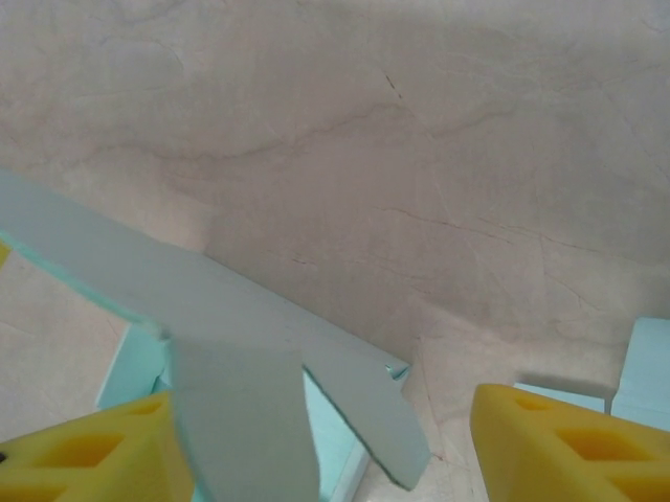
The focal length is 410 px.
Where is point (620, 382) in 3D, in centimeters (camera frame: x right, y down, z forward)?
(12.2, 5.5, 17.1)

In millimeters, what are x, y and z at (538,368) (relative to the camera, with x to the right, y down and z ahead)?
(95, 53, 187)

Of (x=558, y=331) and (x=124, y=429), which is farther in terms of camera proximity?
(x=558, y=331)

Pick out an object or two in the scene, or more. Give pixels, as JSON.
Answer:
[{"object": "box", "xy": [241, 419]}]

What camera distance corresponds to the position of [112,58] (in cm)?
33.4

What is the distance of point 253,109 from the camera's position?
0.27m

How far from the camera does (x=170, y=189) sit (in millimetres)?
290

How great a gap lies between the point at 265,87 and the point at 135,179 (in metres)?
0.12

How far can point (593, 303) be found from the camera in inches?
7.16

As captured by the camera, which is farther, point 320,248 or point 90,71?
point 90,71

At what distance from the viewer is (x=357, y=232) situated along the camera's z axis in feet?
0.76

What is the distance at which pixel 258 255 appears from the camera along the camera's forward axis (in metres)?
0.25

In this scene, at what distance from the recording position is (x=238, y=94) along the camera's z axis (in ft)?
0.91

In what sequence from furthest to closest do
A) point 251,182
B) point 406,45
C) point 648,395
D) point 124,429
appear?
point 251,182
point 406,45
point 648,395
point 124,429

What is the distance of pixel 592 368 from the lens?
179 mm

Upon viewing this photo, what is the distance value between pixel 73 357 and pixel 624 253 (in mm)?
356

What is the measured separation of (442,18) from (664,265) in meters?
0.17

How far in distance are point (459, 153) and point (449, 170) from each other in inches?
0.41
